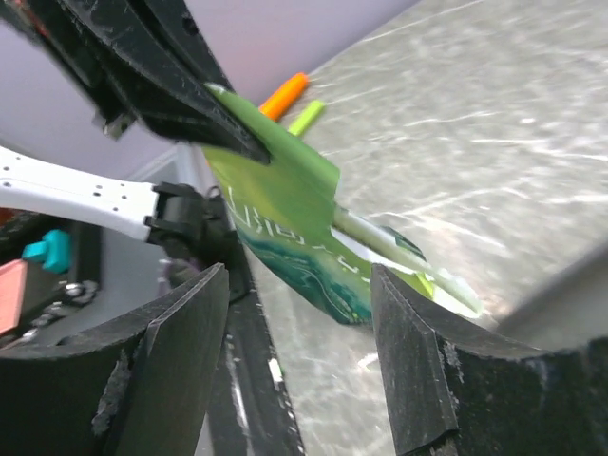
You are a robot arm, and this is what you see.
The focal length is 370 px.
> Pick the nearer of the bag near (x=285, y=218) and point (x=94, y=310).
the bag near (x=285, y=218)
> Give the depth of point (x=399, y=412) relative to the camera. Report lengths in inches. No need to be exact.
about 4 inches
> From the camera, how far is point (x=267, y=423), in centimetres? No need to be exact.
about 46 centimetres
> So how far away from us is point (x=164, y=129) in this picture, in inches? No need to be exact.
about 9 inches
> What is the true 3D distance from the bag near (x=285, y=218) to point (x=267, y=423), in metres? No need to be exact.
about 0.31 metres
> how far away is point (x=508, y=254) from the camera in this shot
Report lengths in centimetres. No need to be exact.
about 43 centimetres
